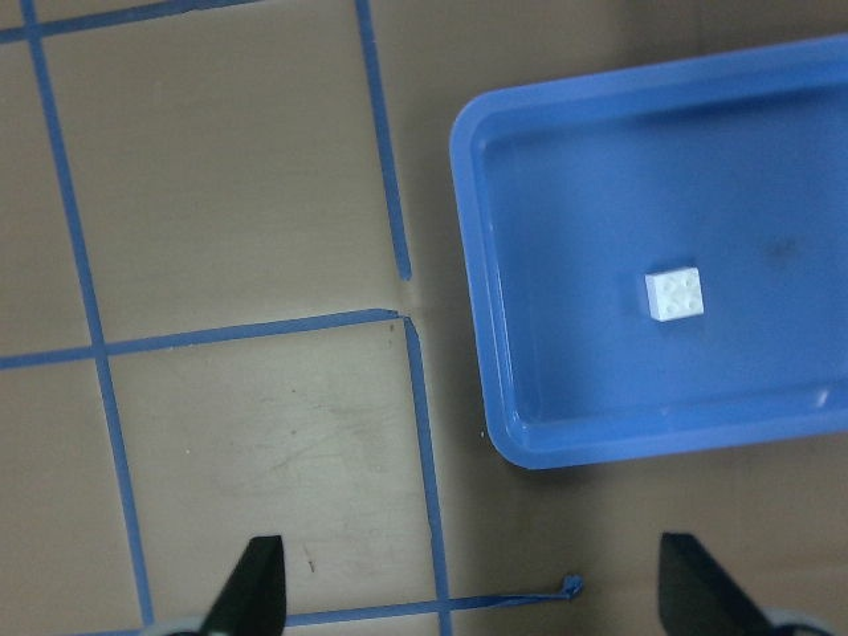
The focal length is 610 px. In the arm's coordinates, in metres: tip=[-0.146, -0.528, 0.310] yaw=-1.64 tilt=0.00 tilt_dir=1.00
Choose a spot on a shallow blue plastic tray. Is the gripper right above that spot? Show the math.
Shallow blue plastic tray: pixel (599, 182)
Going straight down, the gripper lands at: (445, 352)
Offset right in the picture ≈ 0.116 m
Offset up in the picture ≈ 0.128 m
Picture right, in the arm's axes = (cos(yaw), sin(yaw)) = (cos(-1.64), sin(-1.64)) = (-0.069, -0.998)
Picture up, in the arm's axes = (-sin(yaw), cos(yaw)) = (0.998, -0.069)
Move = offset right × picture right + offset up × picture up = 0.116 × (-0.069, -0.998) + 0.128 × (0.998, -0.069) = (0.120, -0.125) m
Target = tip + move = (-0.146, -0.528) + (0.120, -0.125) = (-0.026, -0.653) m
Distance to move = √(0.120² + (-0.125)²) = 0.173 m
Lined up (within 0.02 m)? 0.173 ≥ 0.02, so no
